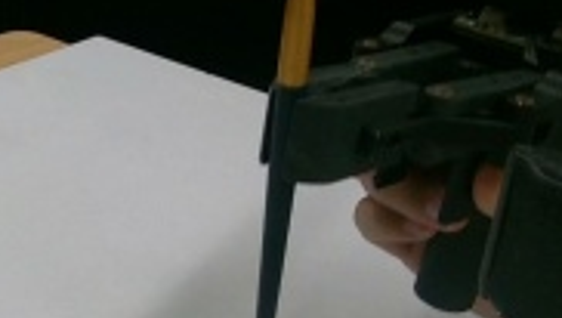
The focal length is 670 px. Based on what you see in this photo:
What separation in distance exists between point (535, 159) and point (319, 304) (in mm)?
285

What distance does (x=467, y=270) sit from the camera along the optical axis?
27.1 cm

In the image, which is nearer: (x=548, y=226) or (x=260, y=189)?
(x=548, y=226)

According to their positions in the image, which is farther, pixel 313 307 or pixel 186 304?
pixel 313 307

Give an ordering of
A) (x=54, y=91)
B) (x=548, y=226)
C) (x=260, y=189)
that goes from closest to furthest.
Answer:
1. (x=548, y=226)
2. (x=260, y=189)
3. (x=54, y=91)

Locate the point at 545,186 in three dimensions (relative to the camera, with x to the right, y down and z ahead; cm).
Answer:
(3.0, 0.4, 8.7)

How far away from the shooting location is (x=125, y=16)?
1352 millimetres

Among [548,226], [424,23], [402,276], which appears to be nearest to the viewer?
[548,226]

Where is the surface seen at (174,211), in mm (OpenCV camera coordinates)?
(-66, 32, 409)

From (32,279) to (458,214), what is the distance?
20.4cm

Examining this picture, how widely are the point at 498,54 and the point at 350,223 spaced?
0.227m

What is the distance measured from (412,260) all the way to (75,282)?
0.532 feet

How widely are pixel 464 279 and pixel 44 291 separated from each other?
18.9 centimetres

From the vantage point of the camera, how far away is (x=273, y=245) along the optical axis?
0.200 m

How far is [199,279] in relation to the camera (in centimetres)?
35.5

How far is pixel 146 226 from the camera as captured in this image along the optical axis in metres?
0.388

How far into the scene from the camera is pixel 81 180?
1.359ft

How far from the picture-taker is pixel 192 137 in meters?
0.510

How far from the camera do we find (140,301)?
12.88 inches

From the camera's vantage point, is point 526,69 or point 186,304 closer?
point 526,69

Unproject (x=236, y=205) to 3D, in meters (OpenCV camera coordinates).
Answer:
(-0.030, 0.030, 0.435)

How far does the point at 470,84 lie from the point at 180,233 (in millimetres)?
221

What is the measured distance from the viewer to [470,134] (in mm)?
202
